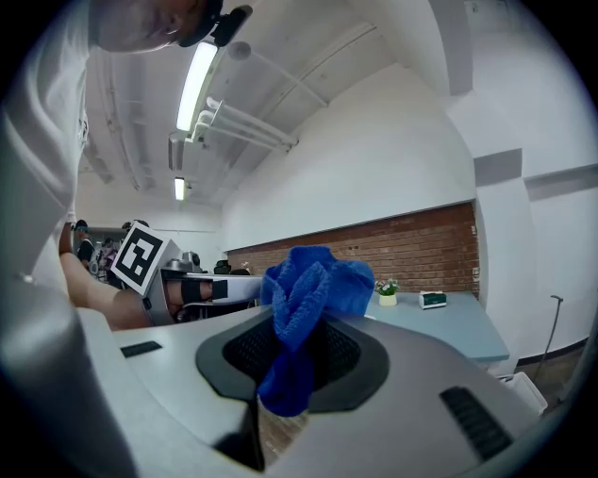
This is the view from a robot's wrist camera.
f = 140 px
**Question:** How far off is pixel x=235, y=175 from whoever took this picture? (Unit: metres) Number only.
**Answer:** 3.093

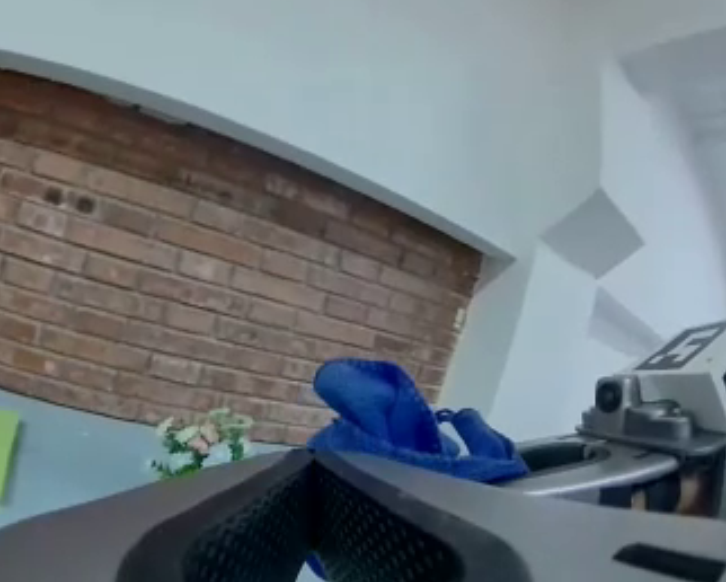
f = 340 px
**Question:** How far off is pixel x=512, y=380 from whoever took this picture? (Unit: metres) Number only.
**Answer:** 0.933

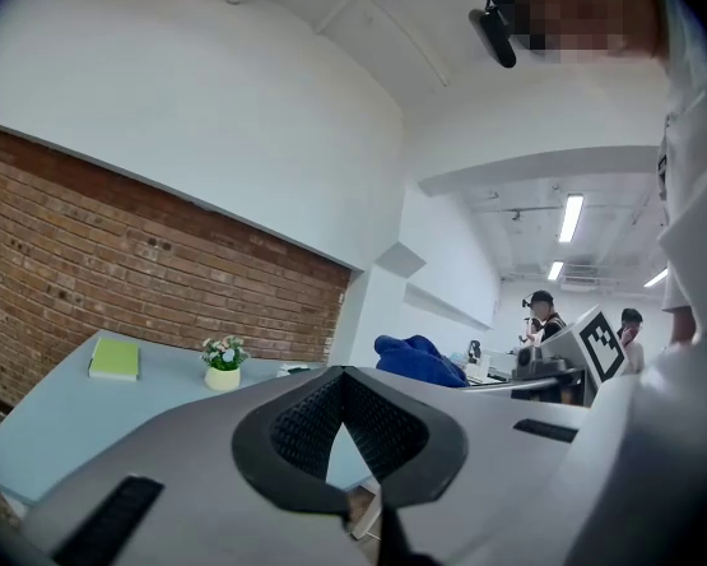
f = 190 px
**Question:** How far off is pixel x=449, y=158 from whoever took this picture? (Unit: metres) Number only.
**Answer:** 1.088

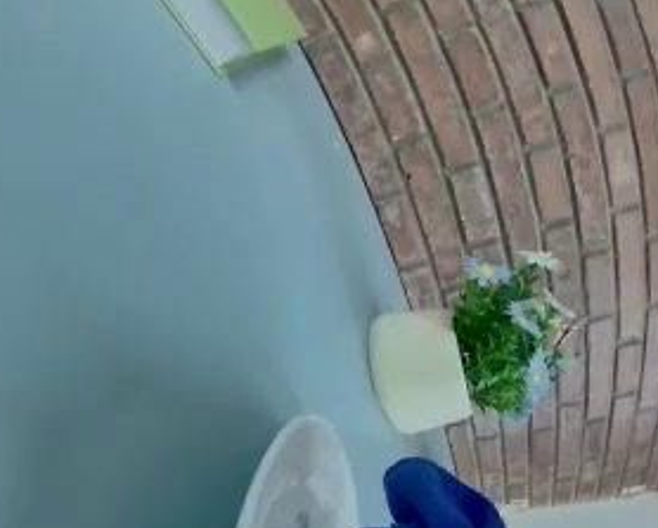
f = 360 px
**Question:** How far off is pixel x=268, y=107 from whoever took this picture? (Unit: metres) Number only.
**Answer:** 0.304

